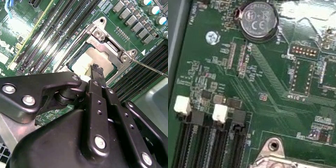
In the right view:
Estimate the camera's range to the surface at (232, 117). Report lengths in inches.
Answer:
6.8 in
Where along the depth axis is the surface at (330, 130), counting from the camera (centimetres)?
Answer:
18.3 cm
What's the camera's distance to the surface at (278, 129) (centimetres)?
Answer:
18.8 cm
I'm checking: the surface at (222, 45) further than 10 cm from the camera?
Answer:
yes
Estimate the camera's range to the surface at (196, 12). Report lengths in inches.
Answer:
7.9 in
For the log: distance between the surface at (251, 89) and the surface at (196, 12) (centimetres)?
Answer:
5.4 cm
